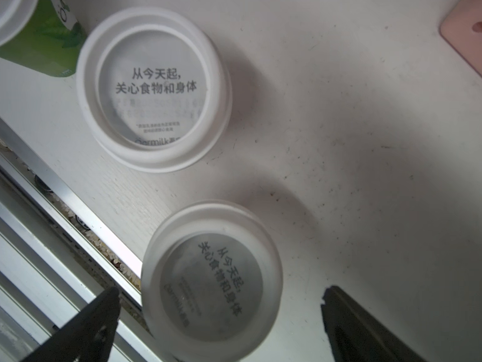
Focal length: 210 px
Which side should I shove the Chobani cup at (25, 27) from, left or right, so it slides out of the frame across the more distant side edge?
Left.
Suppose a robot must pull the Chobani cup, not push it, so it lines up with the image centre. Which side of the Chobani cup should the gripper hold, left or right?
Right.
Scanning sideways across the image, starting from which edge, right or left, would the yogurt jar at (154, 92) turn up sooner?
Left.
